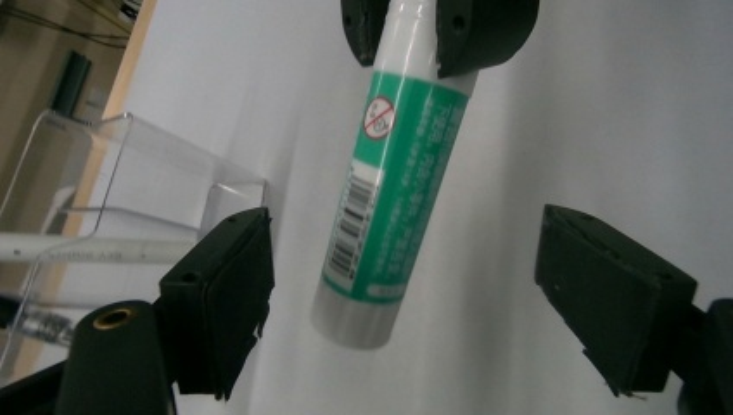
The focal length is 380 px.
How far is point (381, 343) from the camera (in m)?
0.102
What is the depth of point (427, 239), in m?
0.170
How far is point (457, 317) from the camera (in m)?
0.154
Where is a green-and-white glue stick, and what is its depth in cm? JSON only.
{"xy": [415, 102], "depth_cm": 8.5}
